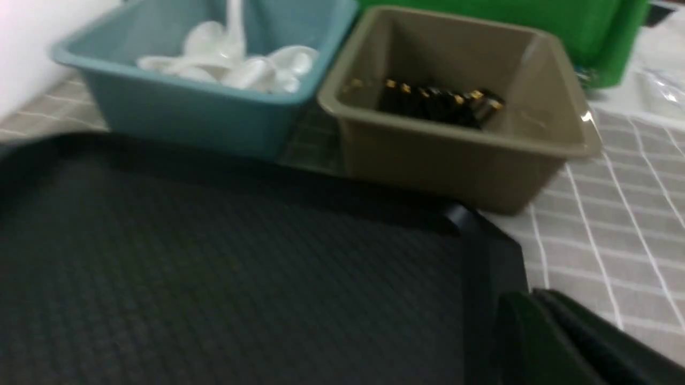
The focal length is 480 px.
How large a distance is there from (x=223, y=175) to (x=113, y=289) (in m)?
0.147

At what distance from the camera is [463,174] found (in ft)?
1.306

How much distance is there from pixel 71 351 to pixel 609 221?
44.4 cm

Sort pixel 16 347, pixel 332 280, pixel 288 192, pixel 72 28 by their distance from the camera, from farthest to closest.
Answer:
1. pixel 72 28
2. pixel 288 192
3. pixel 332 280
4. pixel 16 347

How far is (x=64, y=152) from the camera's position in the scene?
0.435 meters

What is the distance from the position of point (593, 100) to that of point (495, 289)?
452 mm

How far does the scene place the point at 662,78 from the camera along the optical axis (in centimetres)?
73.7

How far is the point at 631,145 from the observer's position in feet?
1.931

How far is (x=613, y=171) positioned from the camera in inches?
20.98

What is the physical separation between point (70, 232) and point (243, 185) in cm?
13.6

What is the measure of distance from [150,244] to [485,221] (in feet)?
0.853

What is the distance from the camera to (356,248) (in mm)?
383

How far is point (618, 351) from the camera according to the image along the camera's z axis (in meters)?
0.081

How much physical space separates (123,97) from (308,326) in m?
0.256

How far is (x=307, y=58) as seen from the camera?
58.1 cm

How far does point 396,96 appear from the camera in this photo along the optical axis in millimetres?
591

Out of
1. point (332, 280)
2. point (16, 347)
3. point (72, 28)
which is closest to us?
point (16, 347)

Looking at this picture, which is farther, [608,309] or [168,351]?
[608,309]

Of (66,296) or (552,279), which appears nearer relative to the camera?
(66,296)

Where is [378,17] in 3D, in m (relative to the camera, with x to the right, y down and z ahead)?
(0.031, -0.222, 0.585)

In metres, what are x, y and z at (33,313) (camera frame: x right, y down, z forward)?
(-0.197, 0.069, 0.301)

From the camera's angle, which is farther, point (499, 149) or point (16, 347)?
point (499, 149)

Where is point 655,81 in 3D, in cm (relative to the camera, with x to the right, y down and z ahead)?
(45.5, -18.0, 73.0)
